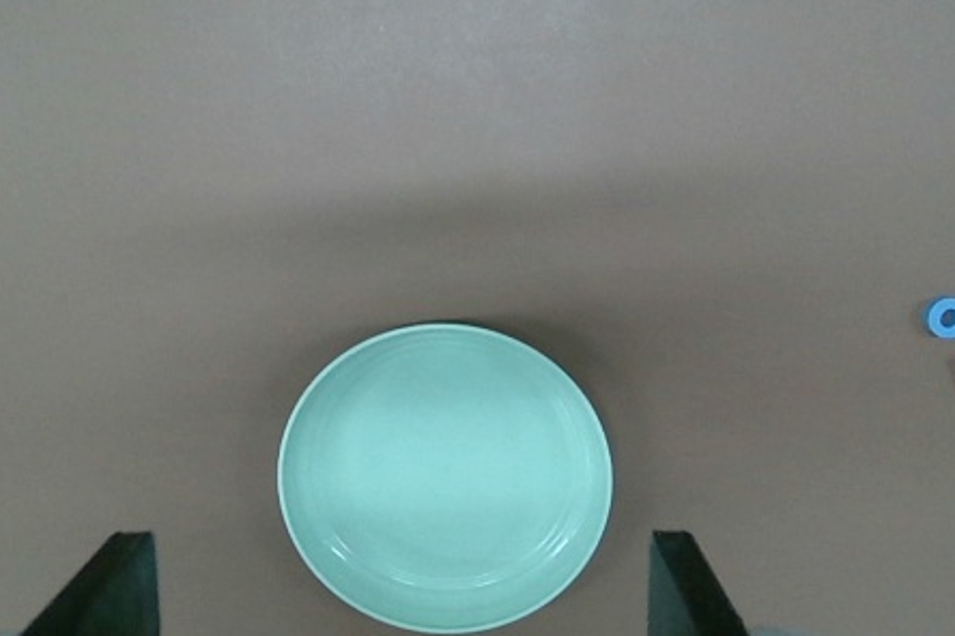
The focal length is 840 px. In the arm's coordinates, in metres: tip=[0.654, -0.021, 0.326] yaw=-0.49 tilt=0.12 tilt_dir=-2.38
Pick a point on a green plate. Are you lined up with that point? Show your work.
Green plate: pixel (444, 456)
Spot straight below the gripper: (461, 228)
Offset right in the picture ≈ -0.012 m
Offset up in the picture ≈ -0.140 m
Picture right, in the arm's axes = (cos(yaw), sin(yaw)) = (cos(-0.49), sin(-0.49)) = (0.882, -0.471)
Picture up, in the arm's axes = (-sin(yaw), cos(yaw)) = (0.471, 0.882)
Move = offset right * picture right + offset up * picture up = -0.012 * (0.882, -0.471) + (-0.140) * (0.471, 0.882) = (-0.077, -0.118) m
New position = tip + move = (0.654, -0.021) + (-0.077, -0.118) = (0.577, -0.139) m
Length of the move = sqrt((-0.077)^2 + (-0.118)^2) = 0.141 m
Lined up (within 0.02 m)? 0.141 >= 0.02, so no
